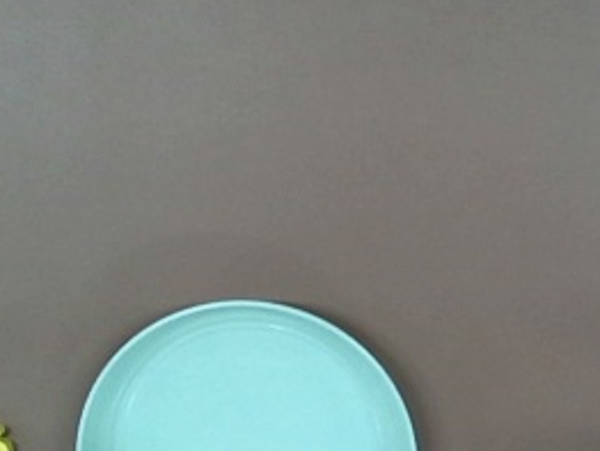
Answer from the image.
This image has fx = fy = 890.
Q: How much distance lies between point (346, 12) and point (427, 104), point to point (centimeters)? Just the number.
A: 6.6
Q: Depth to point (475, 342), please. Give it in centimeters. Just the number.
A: 51.3
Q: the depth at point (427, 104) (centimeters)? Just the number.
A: 50.1
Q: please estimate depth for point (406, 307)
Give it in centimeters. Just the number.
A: 51.4
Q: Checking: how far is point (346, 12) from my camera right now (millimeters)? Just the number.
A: 500
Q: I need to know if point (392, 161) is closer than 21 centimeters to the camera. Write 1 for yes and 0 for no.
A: 0
